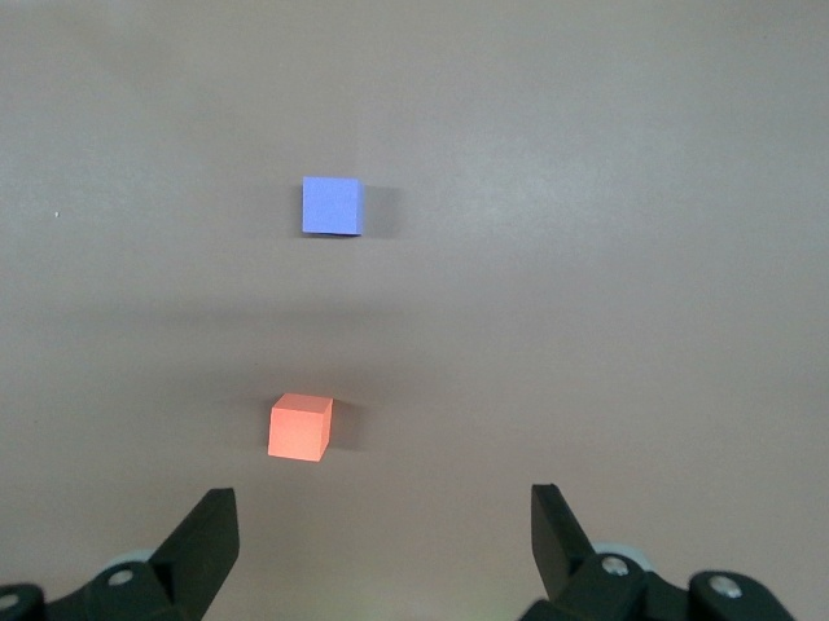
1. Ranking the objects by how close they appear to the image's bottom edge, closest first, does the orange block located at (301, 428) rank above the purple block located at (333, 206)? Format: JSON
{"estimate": "yes"}
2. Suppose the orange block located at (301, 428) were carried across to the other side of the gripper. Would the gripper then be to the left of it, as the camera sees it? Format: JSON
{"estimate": "yes"}
